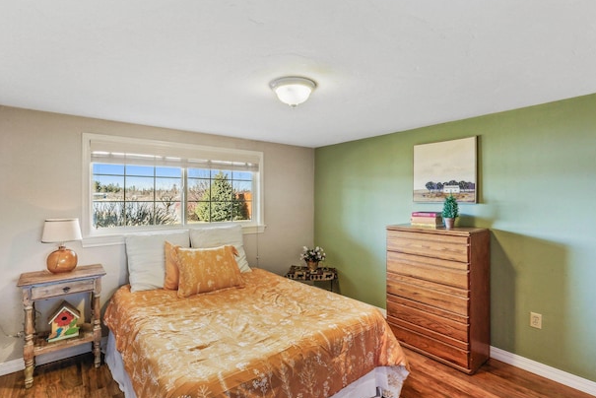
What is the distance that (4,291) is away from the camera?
2.48m

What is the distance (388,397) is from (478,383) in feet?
2.58

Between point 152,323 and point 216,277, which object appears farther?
point 216,277

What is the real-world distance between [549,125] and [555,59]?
1009 mm

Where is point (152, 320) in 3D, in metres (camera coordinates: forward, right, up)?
(2.10, -1.00, -0.83)

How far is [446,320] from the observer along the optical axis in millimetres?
2652

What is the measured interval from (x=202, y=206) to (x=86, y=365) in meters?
1.82

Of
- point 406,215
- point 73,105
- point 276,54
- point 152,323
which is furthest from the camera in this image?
point 406,215

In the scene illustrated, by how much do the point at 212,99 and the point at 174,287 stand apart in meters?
1.70

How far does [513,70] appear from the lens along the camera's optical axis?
5.99 ft

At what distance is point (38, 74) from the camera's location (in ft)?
6.10

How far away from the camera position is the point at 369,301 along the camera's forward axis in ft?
12.5

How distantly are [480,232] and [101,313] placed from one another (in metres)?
3.50

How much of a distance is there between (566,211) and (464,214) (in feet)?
2.47

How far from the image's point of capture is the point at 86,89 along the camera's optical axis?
2112 mm

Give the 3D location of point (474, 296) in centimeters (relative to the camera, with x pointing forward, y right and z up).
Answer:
(259, 147, -81)

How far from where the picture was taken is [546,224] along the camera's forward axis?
2.50m

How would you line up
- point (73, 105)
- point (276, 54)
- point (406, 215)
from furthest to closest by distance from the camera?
point (406, 215), point (73, 105), point (276, 54)

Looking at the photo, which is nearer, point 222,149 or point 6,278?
point 6,278

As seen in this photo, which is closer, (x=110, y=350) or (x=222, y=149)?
(x=110, y=350)

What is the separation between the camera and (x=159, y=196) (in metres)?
3.36

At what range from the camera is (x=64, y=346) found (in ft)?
7.98

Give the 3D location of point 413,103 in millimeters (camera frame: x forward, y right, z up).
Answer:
(2481, 930, 769)
